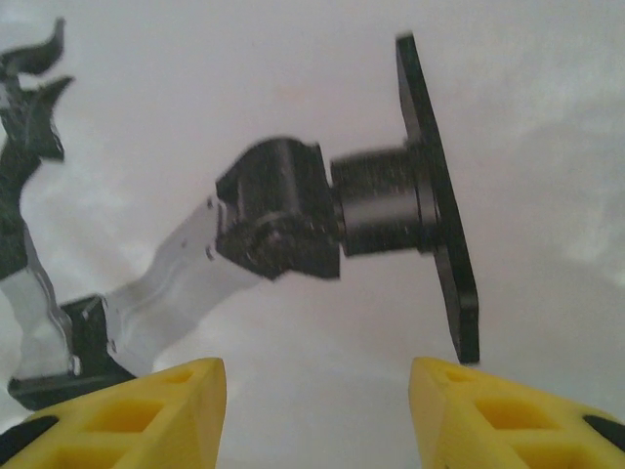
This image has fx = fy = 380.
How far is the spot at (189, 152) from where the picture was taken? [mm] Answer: approximately 176 millimeters
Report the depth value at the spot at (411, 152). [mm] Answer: approximately 137 millimeters
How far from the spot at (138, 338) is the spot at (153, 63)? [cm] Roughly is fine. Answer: approximately 13 centimeters
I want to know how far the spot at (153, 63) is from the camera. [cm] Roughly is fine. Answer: approximately 19 centimeters
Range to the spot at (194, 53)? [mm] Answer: approximately 176 millimeters
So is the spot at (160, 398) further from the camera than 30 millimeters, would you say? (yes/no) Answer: yes
